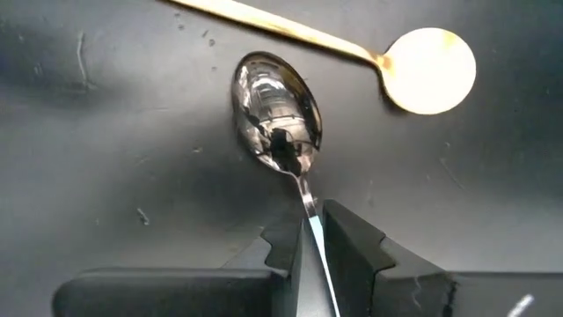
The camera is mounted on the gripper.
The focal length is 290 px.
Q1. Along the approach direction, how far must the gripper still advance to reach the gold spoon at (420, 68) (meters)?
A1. 0.045 meters in the pointing direction.

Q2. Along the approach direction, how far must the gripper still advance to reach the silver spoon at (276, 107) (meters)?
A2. 0.018 meters in the pointing direction.

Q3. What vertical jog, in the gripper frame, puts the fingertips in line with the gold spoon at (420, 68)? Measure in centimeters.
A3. It's 5.1 centimeters up in the gripper's frame.

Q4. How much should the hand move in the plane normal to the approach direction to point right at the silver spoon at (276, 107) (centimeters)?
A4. You'd move 1.3 centimeters left and 3.6 centimeters up.

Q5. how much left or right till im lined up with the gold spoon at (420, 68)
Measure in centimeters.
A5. Should be 5.5 centimeters right.

